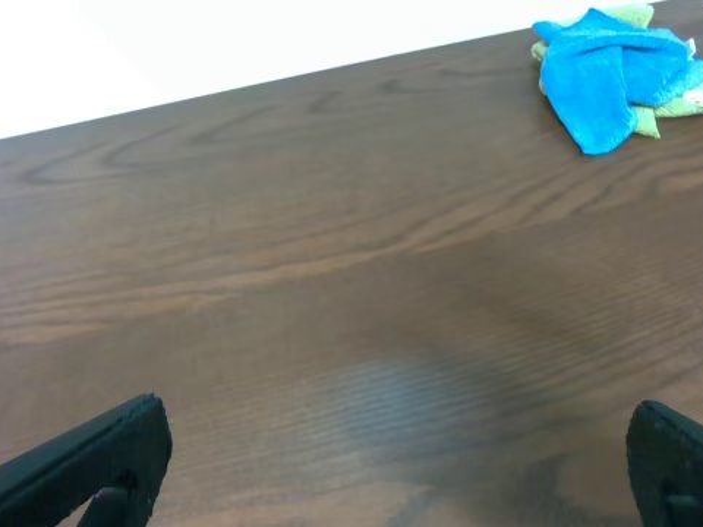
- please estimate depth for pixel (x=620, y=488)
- ~25.1 centimetres
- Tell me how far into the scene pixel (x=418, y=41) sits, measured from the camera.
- ~62.3 centimetres
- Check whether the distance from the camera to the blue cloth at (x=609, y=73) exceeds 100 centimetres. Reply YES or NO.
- NO
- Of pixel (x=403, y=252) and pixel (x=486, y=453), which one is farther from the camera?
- pixel (x=403, y=252)
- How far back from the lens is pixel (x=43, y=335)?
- ~40.0 centimetres
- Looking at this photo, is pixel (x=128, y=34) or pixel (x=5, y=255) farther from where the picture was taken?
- pixel (x=128, y=34)
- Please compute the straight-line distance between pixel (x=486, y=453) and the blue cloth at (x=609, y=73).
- ~37.4 centimetres
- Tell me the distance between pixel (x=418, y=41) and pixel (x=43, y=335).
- ~53.5 centimetres
